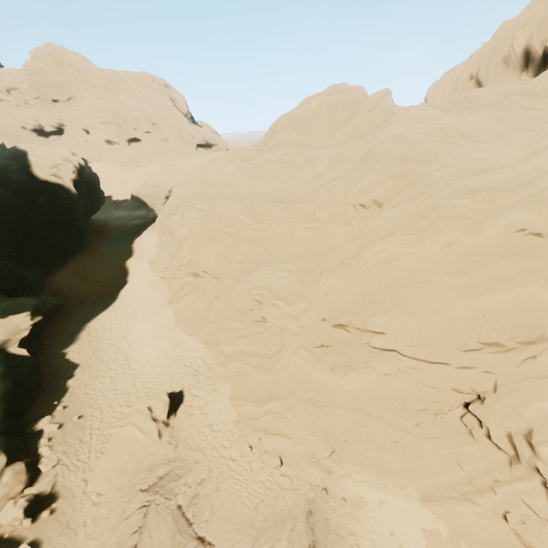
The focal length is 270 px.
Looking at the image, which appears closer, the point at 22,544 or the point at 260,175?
the point at 22,544

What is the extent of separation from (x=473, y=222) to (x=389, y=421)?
904 cm

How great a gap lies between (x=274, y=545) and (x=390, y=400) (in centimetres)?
734

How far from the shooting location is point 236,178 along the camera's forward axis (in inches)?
797

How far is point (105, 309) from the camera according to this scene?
84.2ft

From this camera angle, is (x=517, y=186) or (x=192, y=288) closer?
(x=517, y=186)

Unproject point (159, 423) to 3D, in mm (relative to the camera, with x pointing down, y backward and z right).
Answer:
(7916, -14516, -6056)

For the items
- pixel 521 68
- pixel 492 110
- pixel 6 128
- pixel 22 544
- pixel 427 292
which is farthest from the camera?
pixel 6 128

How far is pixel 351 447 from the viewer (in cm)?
1248

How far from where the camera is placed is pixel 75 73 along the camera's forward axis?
6219 centimetres

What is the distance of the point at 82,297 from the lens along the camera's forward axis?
88.7ft

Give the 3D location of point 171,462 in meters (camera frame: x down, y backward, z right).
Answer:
(9.29, -13.48, -5.04)

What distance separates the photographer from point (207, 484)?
12.7 metres

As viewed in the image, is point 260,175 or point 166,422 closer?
point 166,422

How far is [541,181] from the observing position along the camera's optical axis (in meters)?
9.49

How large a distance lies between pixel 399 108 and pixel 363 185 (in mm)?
6171

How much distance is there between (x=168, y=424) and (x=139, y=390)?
413 centimetres

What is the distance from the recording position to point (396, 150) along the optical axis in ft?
47.1

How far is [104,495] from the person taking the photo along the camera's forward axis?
12586 millimetres

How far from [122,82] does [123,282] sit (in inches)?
2373

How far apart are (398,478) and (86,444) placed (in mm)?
15528

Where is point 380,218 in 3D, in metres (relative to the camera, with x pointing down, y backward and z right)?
(-2.63, -13.04, 5.07)

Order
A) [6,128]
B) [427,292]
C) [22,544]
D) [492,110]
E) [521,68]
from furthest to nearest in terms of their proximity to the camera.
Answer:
[6,128] → [521,68] → [492,110] → [22,544] → [427,292]
